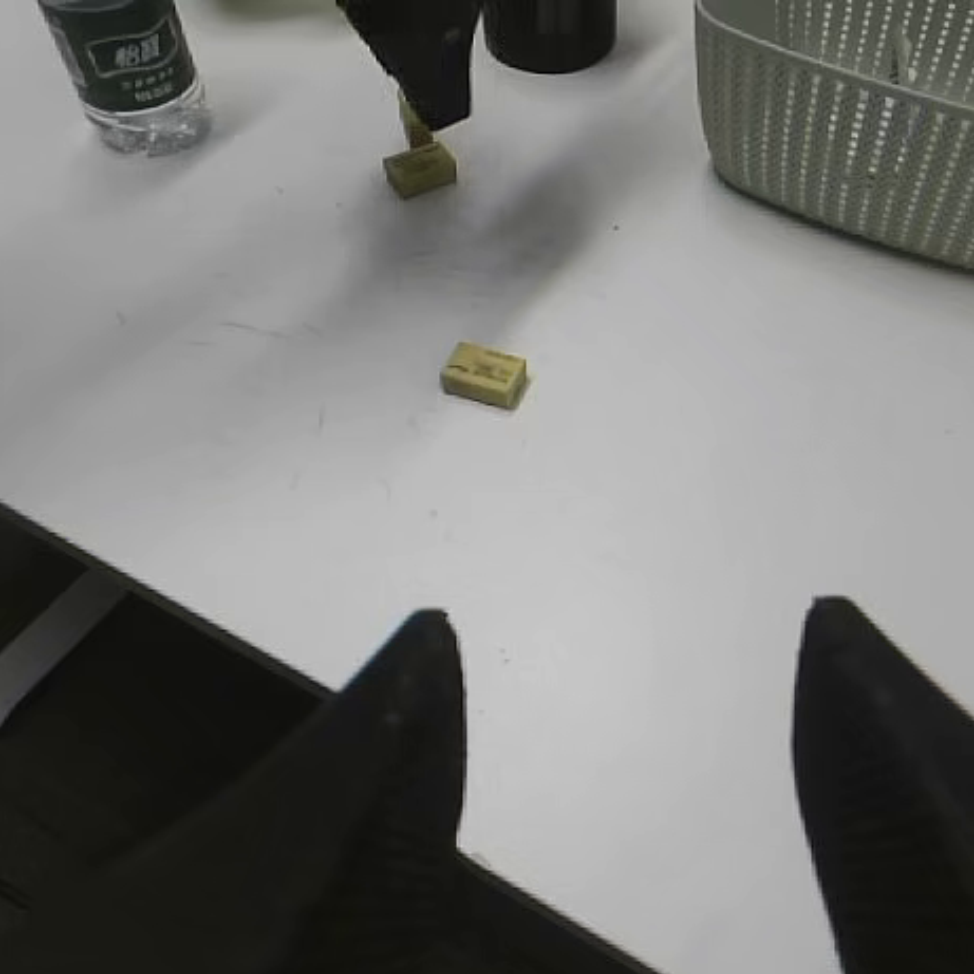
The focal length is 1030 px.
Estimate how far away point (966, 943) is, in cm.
7.0
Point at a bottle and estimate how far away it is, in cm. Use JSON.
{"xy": [125, 53], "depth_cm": 49.2}
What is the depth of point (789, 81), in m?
0.458
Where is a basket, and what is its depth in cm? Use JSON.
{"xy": [939, 127], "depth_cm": 43.9}
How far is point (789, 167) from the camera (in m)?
0.494
